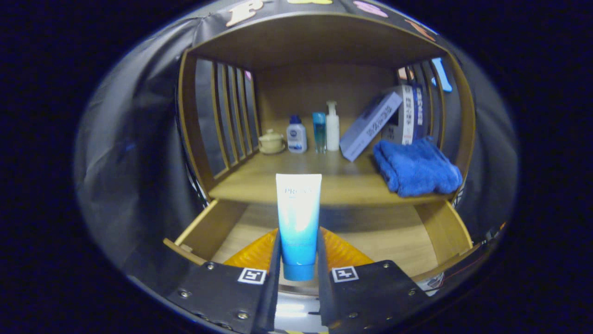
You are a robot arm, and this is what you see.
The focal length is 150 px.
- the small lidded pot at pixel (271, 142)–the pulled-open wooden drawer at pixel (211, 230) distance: 34.0cm
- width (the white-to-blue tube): 3.3cm
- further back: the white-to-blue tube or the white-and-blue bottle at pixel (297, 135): the white-and-blue bottle
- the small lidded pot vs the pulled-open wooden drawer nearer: the pulled-open wooden drawer
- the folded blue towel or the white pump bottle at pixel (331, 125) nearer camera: the folded blue towel
